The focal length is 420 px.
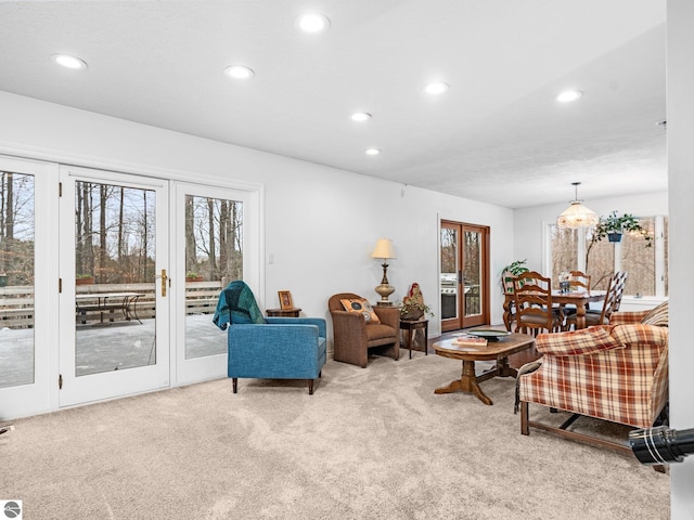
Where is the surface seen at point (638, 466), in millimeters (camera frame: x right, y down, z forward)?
(1567, 1112, 2260)

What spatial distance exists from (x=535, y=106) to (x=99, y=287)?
3833mm

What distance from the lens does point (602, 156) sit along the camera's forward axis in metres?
4.73

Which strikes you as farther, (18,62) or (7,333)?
(7,333)

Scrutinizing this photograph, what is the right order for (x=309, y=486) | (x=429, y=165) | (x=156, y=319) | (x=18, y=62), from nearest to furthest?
(x=309, y=486) → (x=18, y=62) → (x=156, y=319) → (x=429, y=165)

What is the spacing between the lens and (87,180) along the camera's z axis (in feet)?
11.3

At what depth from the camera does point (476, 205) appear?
760 centimetres

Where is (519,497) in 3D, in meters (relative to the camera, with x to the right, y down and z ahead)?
(0.81, 1.11, 1.96)

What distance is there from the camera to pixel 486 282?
789cm

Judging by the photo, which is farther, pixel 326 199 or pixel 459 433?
pixel 326 199

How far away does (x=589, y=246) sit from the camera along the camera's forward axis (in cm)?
745

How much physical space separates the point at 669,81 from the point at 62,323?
151 inches

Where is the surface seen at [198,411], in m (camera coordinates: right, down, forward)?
(-1.13, 1.15, 3.19)

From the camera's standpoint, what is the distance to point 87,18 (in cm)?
215

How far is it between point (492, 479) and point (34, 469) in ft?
7.99

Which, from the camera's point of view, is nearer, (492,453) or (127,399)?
(492,453)

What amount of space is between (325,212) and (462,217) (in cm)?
314

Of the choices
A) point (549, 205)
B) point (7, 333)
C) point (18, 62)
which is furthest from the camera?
point (549, 205)

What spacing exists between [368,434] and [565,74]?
8.78 ft

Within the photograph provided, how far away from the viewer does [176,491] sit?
2043mm

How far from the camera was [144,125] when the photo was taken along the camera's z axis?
3.67 metres

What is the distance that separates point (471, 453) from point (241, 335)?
2.02 metres

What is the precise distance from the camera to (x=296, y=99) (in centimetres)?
317
